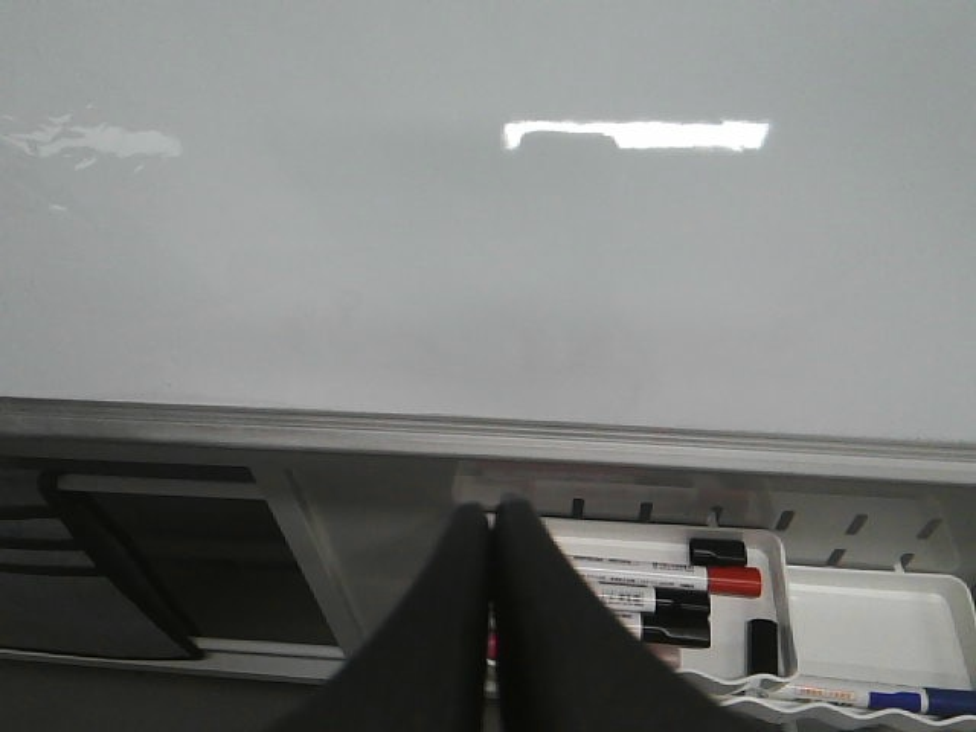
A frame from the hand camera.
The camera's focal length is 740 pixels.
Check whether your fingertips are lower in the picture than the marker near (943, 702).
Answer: No
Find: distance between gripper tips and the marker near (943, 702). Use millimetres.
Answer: Around 394 mm
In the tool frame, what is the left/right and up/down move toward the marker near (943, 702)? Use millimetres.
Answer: Right 238 mm / down 240 mm
